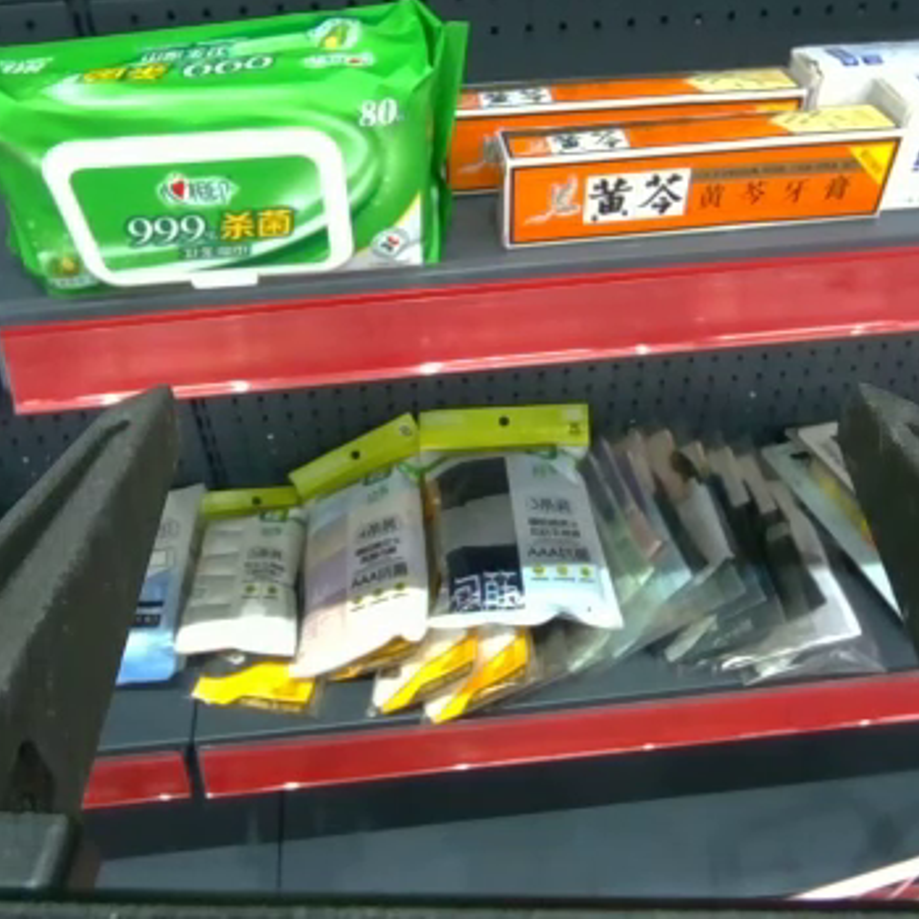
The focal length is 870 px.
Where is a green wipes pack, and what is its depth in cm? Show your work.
Pixel: (211, 156)
Edge pixels: (181, 30), (211, 285)
Apparent size = √((211 - 181)² + (285 - 30)²) = 257 px
Actual size ≈ 10.6 cm
Distance = focal length × actual size / apparent size = 870 × 10.6 / 257 = 35.9 cm
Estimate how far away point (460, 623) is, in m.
0.654
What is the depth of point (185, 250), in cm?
37.0
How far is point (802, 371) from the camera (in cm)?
86.5
